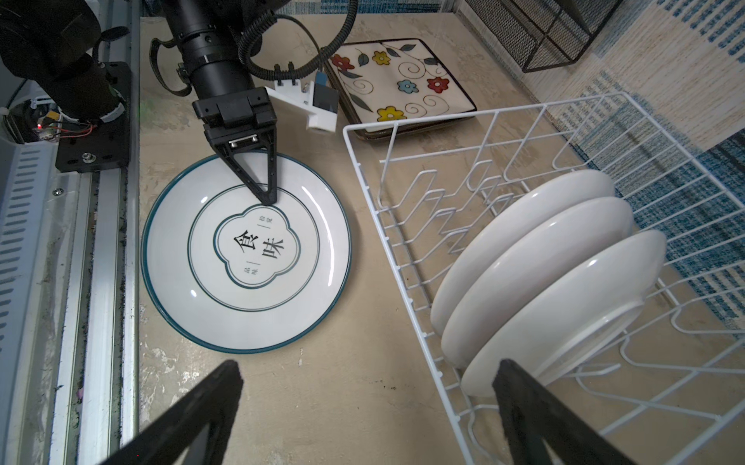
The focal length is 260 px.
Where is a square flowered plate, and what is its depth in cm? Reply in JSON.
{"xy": [391, 81], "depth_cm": 45.7}
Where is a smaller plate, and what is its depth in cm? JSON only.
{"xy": [591, 304], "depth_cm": 17.2}
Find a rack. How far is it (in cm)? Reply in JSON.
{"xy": [438, 194], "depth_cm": 40.1}
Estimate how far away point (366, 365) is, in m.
0.28
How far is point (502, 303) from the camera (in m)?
0.18
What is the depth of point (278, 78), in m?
0.28
